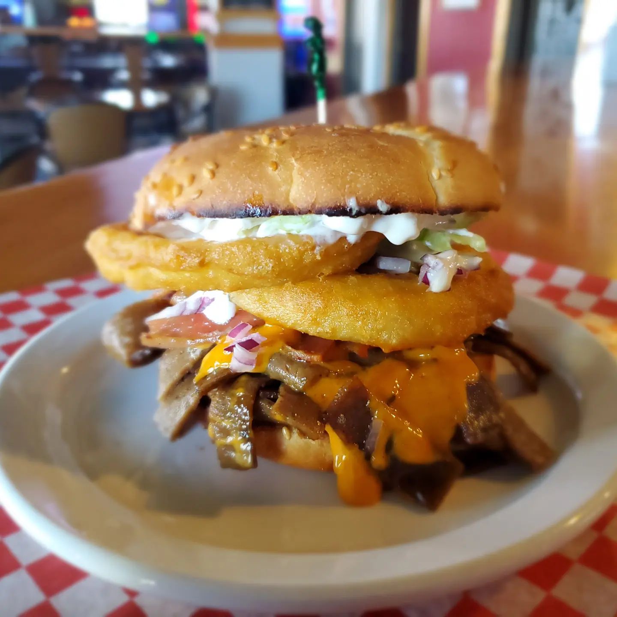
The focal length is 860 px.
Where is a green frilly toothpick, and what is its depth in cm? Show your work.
Position in the image: (318, 64)
Opposite edges: (311, 16), (322, 123)
Size in pixels = sqrt((322 - 311)^2 + (123 - 16)^2) = 108 px
Real size: about 4.0 cm
Distance from the camera = focal length * real size / size in pixels = 860 * 4.0 / 108 = 31.9 cm
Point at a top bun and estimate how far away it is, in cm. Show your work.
Position in the image: (319, 175)
Opposite edges: (143, 181), (495, 169)
Size in pixels = sqrt((495 - 143)^2 + (181 - 169)^2) = 352 px
Real size: about 10.6 cm
Distance from the camera = focal length * real size / size in pixels = 860 * 10.6 / 352 = 25.9 cm
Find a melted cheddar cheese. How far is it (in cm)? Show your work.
Position in the image: (392, 400)
Opposite edges: (202, 366), (459, 423)
Size in pixels = sqrt((459 - 202)^2 + (423 - 366)^2) = 263 px
Real size: about 7.9 cm
Distance from the camera = focal length * real size / size in pixels = 860 * 7.9 / 263 = 25.8 cm
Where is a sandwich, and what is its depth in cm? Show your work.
Position in the image: (326, 304)
Opposite edges: (137, 200), (552, 452)
Size in pixels = sqrt((552 - 137)^2 + (452 - 200)^2) = 486 px
Real size: about 14.7 cm
Distance from the camera = focal length * real size / size in pixels = 860 * 14.7 / 486 = 26.0 cm
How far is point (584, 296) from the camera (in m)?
0.377
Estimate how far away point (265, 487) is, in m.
0.264
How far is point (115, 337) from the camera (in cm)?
31.1
